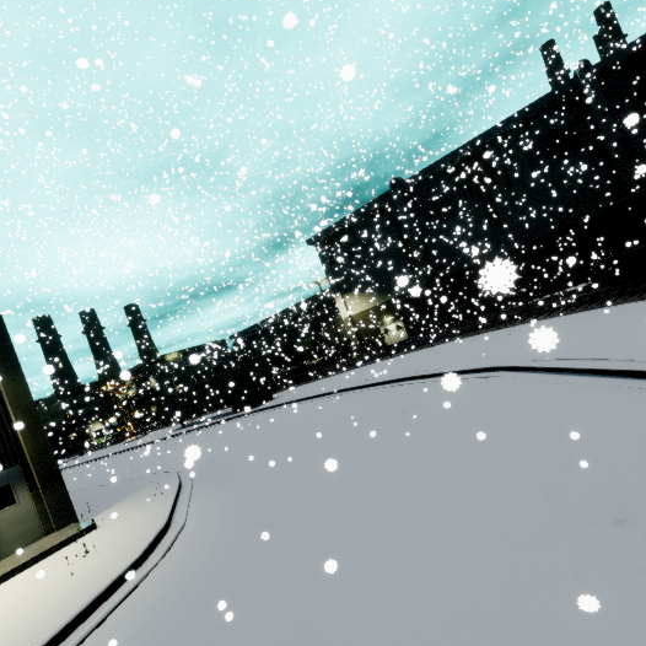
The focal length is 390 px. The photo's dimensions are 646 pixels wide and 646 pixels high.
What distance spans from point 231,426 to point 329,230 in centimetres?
2802

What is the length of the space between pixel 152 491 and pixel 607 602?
14011mm

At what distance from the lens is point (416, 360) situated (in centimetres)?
2303

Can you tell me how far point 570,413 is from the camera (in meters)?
8.02

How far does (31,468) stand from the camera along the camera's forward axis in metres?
12.4

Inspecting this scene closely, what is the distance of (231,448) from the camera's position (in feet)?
60.0

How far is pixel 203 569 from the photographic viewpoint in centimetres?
696

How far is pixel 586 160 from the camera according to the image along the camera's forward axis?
112 ft

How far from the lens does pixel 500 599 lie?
12.8 feet

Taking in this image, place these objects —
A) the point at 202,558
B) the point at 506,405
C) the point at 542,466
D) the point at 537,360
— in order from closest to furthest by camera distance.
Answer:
the point at 542,466 < the point at 202,558 < the point at 506,405 < the point at 537,360

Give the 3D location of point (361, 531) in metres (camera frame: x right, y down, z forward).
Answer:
(0.63, 3.44, 6.29)

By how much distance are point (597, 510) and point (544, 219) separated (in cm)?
3743

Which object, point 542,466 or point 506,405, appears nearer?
point 542,466

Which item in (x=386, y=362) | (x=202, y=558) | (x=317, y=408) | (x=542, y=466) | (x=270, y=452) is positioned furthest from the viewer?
(x=386, y=362)

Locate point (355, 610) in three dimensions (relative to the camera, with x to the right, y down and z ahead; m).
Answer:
(0.38, 3.42, 4.46)

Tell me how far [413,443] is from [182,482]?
967 cm

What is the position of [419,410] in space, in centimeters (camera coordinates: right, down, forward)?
(308, 286, 1257)

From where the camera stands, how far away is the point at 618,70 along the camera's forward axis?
32.0 metres

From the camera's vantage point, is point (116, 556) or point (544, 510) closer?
point (544, 510)

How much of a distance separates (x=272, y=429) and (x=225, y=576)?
13.3 meters

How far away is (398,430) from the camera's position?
1124cm

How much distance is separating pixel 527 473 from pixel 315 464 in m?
6.02

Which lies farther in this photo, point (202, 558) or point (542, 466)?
point (202, 558)
